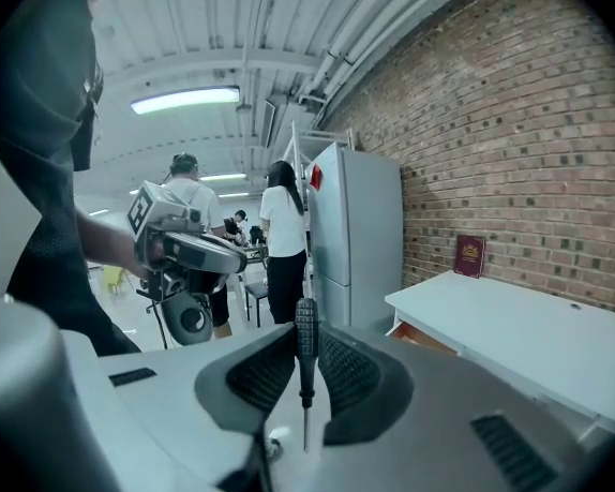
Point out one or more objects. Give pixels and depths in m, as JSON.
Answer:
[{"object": "screwdriver", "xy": [305, 334], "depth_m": 0.107}]

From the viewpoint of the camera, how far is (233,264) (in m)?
0.178

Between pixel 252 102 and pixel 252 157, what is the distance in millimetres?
1912

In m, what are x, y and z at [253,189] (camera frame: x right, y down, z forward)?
(-1.525, -1.591, 4.281)

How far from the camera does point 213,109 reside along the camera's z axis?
175.6 cm

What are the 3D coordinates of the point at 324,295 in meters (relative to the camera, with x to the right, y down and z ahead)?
(0.130, 0.389, 1.245)

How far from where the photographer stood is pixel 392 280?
1104mm

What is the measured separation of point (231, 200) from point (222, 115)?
2418 mm

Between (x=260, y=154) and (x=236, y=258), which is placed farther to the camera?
(x=260, y=154)

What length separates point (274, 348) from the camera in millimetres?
87

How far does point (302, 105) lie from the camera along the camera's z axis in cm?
164.2

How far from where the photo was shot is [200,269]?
170mm

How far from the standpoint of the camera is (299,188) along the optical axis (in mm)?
1314

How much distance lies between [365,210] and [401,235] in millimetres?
380

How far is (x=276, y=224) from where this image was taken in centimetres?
111.4

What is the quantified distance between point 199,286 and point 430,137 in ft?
4.401

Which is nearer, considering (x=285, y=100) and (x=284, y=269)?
(x=284, y=269)

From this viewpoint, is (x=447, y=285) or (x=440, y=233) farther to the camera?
(x=440, y=233)
